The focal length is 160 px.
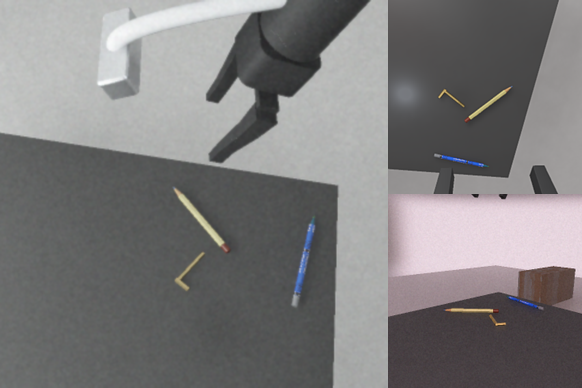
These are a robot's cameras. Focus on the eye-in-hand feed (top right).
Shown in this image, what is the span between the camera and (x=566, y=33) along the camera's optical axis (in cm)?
112.8

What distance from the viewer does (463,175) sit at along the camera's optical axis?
114.7cm

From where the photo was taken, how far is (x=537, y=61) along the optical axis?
0.386 m

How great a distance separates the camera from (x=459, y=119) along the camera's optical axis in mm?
373

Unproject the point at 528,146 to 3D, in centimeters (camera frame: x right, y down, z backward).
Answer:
(34.1, 39.6, -120.2)

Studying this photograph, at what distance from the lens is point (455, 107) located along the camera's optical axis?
0.368m

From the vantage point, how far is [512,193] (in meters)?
1.246

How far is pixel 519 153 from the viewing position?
1.199m

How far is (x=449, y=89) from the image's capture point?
1.185 feet

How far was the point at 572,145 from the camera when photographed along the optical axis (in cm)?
126.6
